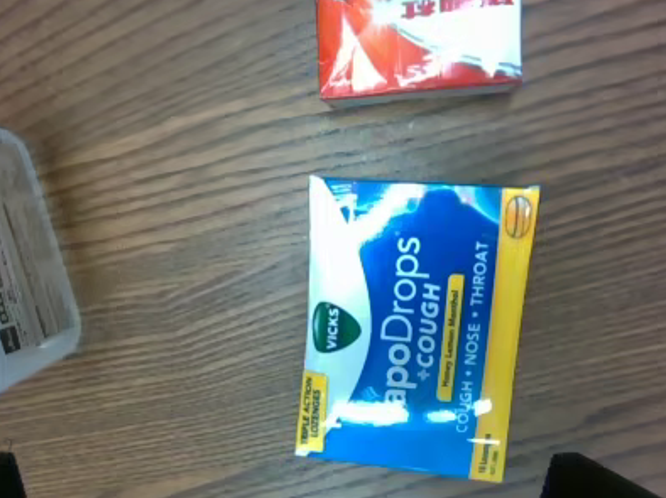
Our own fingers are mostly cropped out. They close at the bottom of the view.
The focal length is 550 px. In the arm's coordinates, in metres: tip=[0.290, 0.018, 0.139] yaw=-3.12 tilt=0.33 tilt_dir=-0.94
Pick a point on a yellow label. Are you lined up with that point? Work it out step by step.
Yellow label: pixel (315, 380)
Spot straight below the gripper: (335, 329)
Error right in the picture ≈ -0.007 m
Error up in the picture ≈ -0.022 m
Picture right, in the arm's axes = (cos(yaw), sin(yaw)) = (cos(-3.12), sin(-3.12)) = (-1.000, -0.022)
Picture up, in the arm's axes = (-sin(yaw), cos(yaw)) = (0.022, -1.000)
Move = error right × picture right + error up × picture up = -0.007 × (-1.000, -0.022) + (-0.022) × (0.022, -1.000) = (0.007, 0.022) m
Target = tip + move = (0.290, 0.018) + (0.007, 0.022) = (0.297, 0.040) m
Length of the move = √(0.007² + 0.022²) = 0.023 m
Lined up (within 0.02 m)? 0.023 ≥ 0.02, so no
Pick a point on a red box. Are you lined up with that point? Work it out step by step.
Red box: pixel (420, 39)
Spot straight below the gripper: (335, 329)
Error right in the picture ≈ 0.026 m
Error up in the picture ≈ 0.104 m
Picture right, in the arm's axes = (cos(yaw), sin(yaw)) = (cos(-3.12), sin(-3.12)) = (-1.000, -0.022)
Picture up, in the arm's axes = (-sin(yaw), cos(yaw)) = (0.022, -1.000)
Move = error right × picture right + error up × picture up = 0.026 × (-1.000, -0.022) + 0.104 × (0.022, -1.000) = (-0.024, -0.105) m
Target = tip + move = (0.290, 0.018) + (-0.024, -0.105) = (0.266, -0.087) m
Length of the move = √((-0.024)² + (-0.105)²) = 0.108 m
Lined up (within 0.02 m)? 0.108 ≥ 0.02, so no
